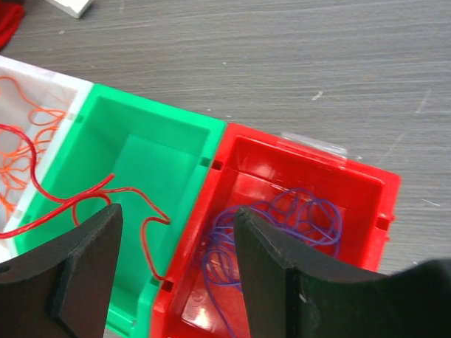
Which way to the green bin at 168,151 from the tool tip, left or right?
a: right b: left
b
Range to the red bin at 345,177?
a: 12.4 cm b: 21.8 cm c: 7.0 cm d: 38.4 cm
b
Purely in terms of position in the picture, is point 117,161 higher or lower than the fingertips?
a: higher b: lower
a
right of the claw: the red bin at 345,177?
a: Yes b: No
a
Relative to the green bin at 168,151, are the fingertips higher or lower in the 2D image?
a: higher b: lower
b
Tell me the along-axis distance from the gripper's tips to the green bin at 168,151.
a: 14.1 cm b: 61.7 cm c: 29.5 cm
a
